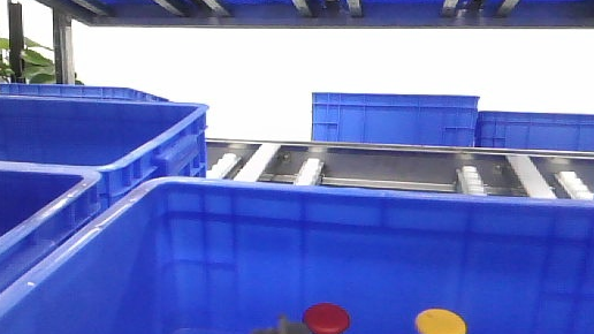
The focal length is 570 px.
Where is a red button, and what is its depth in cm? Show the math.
Location: (326, 319)
Opposite edges: (303, 320), (349, 320)
Size in the image = 349 - 303 = 46 px
True size ~ 3.7 cm
Distance from the camera = focal length * true size / size in the image = 570 * 3.7 / 46 = 45.8 cm
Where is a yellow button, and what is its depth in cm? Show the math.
Location: (441, 327)
Opposite edges: (416, 327), (465, 327)
Size in the image = 465 - 416 = 49 px
True size ~ 3.8 cm
Distance from the camera = focal length * true size / size in the image = 570 * 3.8 / 49 = 44.2 cm
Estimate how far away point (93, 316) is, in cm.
41.5
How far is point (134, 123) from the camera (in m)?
0.863
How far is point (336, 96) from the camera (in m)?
1.516
